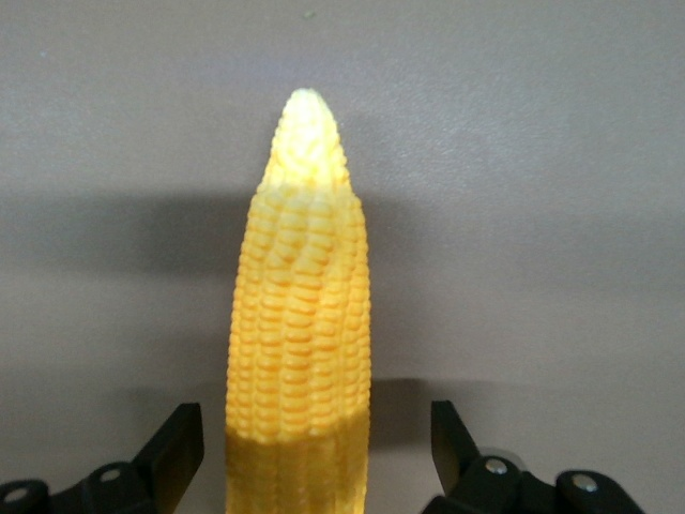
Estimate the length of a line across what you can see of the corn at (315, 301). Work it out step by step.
Physical size ≈ 4.2 cm
Opposite edges: (233, 301), (369, 301)
Apparent size = 369 − 233 = 136 px
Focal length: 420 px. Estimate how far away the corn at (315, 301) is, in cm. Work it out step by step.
Depth = focal length × physical size / apparent size = 420 × 4.2 / 136 = 13.0 cm
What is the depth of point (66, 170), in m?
0.15
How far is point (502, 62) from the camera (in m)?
0.14
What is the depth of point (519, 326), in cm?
16.0
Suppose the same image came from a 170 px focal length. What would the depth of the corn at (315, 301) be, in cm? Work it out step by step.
Depth = focal length × physical size / apparent size = 170 × 4.2 / 136 = 5.2 cm
